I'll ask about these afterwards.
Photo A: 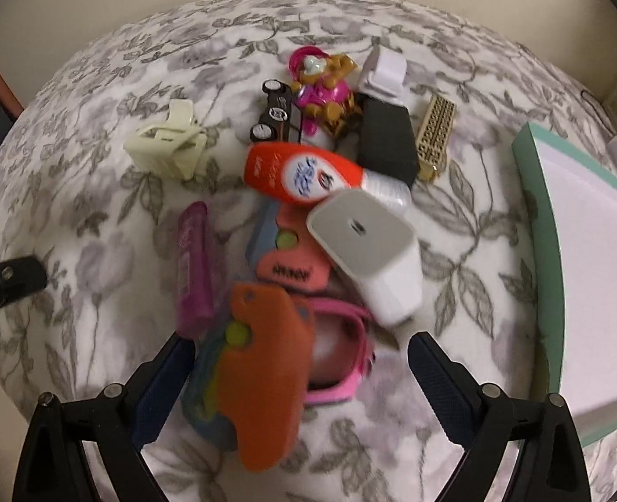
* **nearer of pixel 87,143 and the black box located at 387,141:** The black box located at 387,141
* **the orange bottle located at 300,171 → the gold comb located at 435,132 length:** 10.6 cm
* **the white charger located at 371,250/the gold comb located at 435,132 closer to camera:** The white charger
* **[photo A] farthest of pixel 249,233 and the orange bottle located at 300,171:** Pixel 249,233
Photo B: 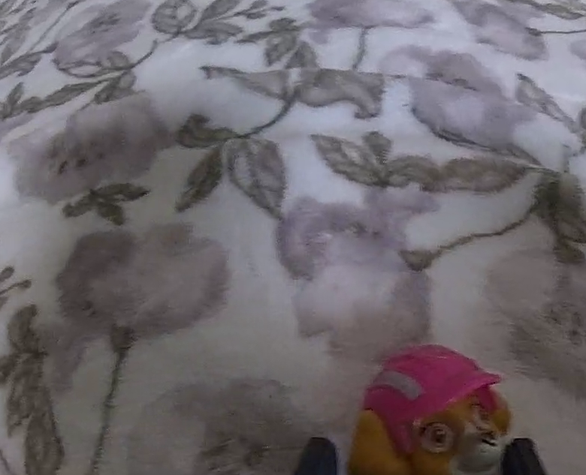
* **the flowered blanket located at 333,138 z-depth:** 18.0 cm
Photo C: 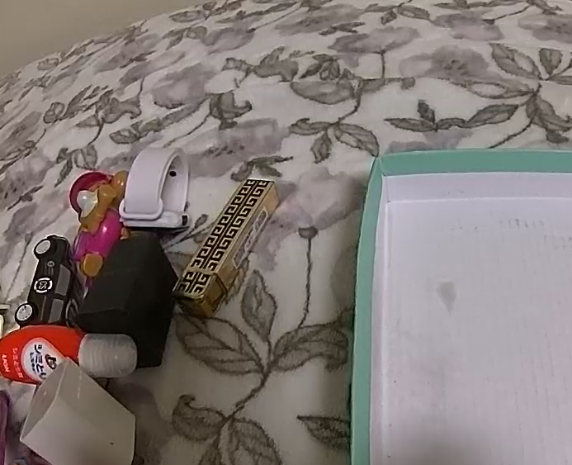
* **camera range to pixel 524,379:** 17.8 cm
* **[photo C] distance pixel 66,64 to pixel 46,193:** 28.0 cm
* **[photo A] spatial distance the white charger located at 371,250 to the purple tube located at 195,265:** 8.5 cm
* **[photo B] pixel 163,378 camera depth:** 13.6 cm
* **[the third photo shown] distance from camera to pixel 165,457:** 20.2 cm
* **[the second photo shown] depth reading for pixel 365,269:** 15.1 cm
